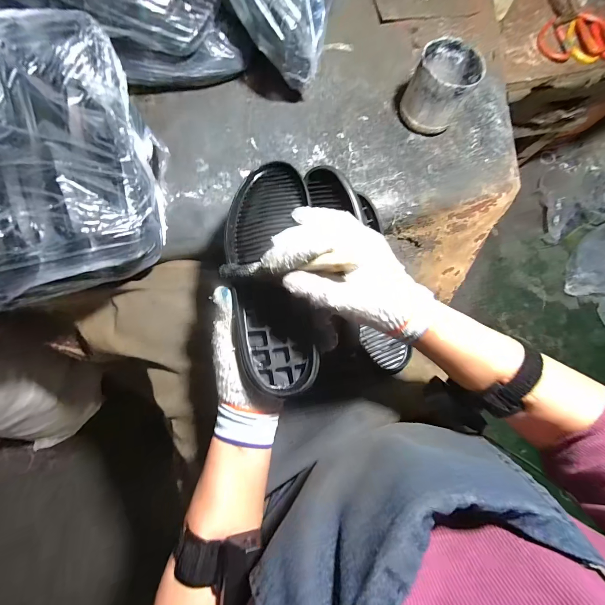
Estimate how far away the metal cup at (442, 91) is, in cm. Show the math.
Opposite edges: (467, 43), (407, 127)
True size ≈ 15.9 cm
Apparent size = √((467 − 407)² + (127 − 43)²) = 103 px
Focal length ≈ 290 px
Distance from the camera = focal length × true size / apparent size = 290 × 15.9 / 103 = 44.8 cm
